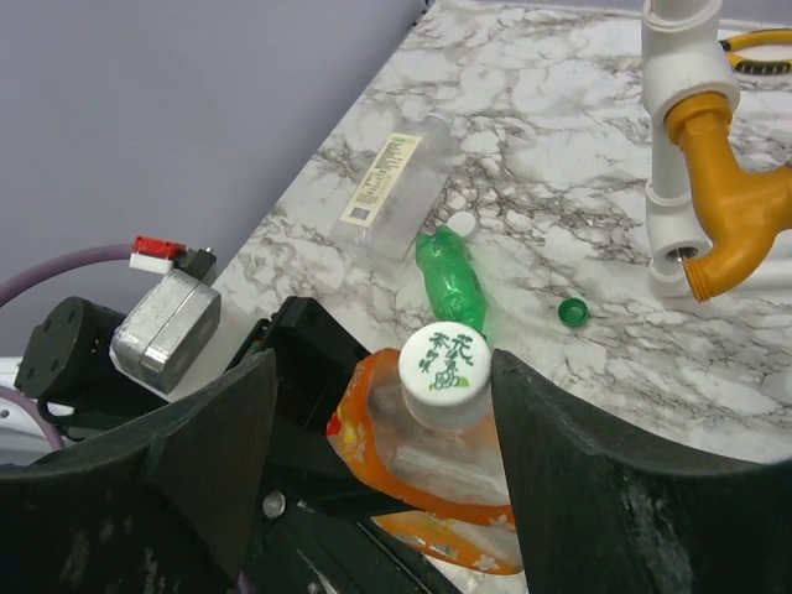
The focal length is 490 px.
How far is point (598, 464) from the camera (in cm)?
6.6
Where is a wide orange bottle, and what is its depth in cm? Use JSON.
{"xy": [418, 460], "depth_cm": 18.3}
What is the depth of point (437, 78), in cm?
76.4
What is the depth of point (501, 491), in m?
0.18
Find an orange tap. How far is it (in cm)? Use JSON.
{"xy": [744, 207], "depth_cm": 20.1}
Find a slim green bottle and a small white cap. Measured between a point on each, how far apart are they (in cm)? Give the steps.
Slim green bottle: pixel (454, 291), depth ≈ 53.1 cm
Small white cap: pixel (447, 358), depth ≈ 15.0 cm
Offset in the image plane ≈ 5.3 cm
Depth offset = 53.1 - 15.0 = 38.1 cm
Distance = √(offset in the image plane² + depth offset²) = √(5.3² + 38.1²) = 38.5 cm
